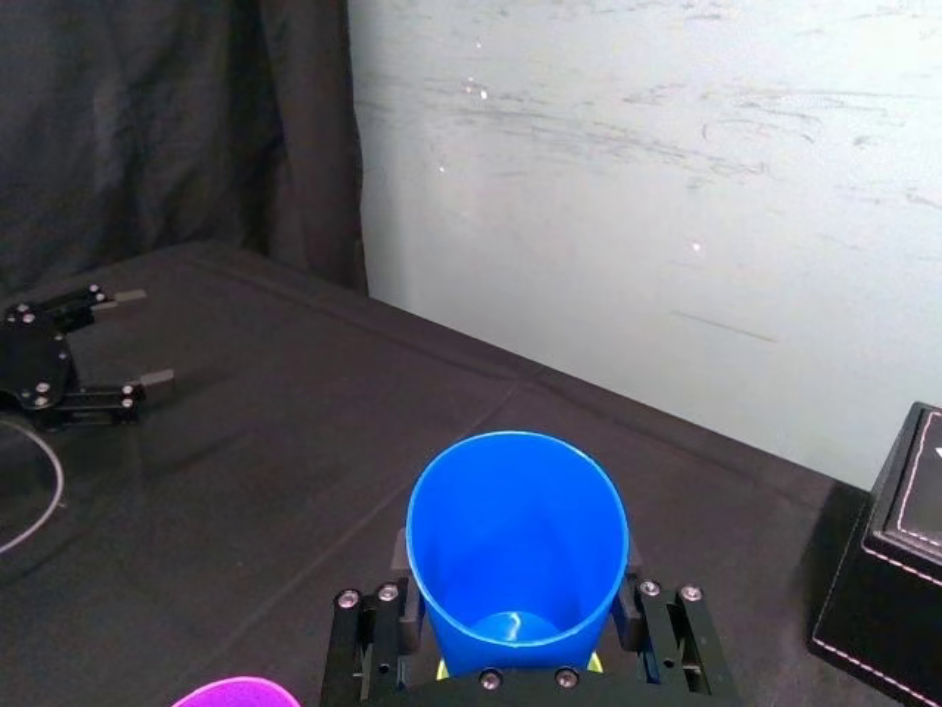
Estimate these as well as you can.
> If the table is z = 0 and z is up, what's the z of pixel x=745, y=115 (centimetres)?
About 18.7cm.
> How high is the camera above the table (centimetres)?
About 30.5cm.
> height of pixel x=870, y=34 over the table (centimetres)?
About 26.1cm.
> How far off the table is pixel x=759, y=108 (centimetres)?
About 19.5cm.
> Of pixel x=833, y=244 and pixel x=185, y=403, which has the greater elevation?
Pixel x=833, y=244.
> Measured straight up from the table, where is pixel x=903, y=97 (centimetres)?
About 21.5cm.
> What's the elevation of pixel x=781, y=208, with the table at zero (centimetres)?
About 10.3cm.
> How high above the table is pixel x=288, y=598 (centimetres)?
About 0.0cm.
